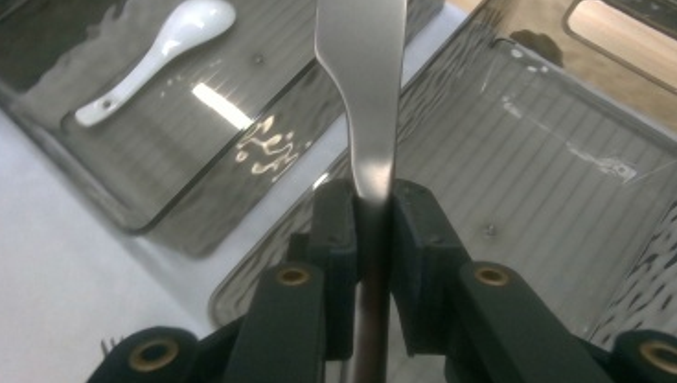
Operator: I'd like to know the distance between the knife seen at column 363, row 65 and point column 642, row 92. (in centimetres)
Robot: 25.3 centimetres.
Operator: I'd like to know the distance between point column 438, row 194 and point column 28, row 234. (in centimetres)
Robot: 26.1 centimetres.
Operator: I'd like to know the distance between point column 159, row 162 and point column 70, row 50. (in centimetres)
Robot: 8.8 centimetres.
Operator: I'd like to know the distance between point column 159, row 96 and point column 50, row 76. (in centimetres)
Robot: 6.4 centimetres.
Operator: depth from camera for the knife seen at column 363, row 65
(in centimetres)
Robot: 8.3 centimetres.
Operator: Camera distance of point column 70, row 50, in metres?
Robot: 0.249 metres.
